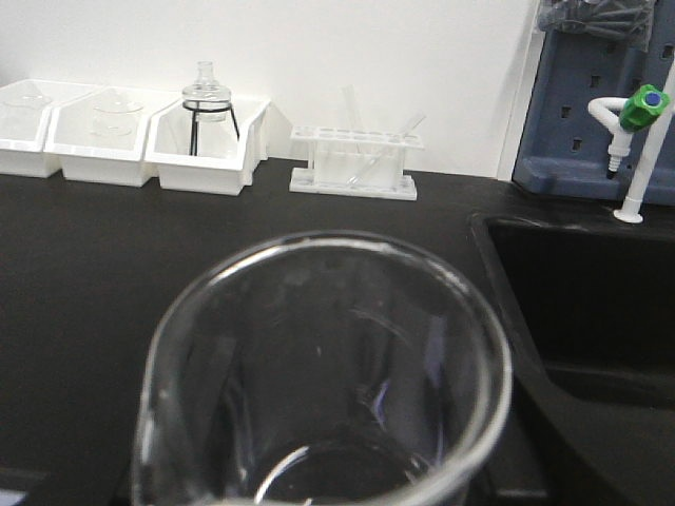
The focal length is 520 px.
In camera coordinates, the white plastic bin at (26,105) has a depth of 951 mm.
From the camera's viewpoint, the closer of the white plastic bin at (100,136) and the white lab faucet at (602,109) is the white lab faucet.
